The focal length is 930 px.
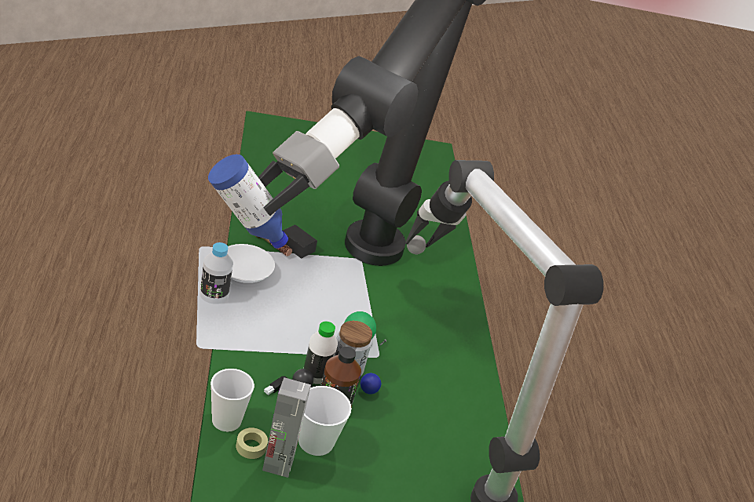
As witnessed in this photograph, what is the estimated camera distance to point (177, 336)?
292.6 centimetres

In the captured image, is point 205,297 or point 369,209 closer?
point 205,297

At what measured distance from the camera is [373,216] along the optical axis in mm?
2037

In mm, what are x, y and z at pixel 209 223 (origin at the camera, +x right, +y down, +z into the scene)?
(-619, -103, 3417)

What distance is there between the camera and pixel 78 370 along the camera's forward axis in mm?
2730

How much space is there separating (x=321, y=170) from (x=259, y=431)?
0.467m

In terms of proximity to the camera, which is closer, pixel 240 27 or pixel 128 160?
pixel 128 160

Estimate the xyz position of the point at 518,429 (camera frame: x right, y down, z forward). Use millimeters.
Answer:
(227, 286, 1482)

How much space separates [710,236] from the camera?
4.085 m

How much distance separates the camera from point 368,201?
2011 mm

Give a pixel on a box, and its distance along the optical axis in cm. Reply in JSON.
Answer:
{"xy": [300, 241], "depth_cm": 203.7}

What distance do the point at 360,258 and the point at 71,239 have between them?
1505mm

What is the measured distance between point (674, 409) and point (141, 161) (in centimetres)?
218.5

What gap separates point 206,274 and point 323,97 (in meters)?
2.640

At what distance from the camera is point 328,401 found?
1.635m

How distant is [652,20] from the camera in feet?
20.060

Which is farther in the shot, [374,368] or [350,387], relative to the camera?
[374,368]

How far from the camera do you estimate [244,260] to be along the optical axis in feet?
6.536
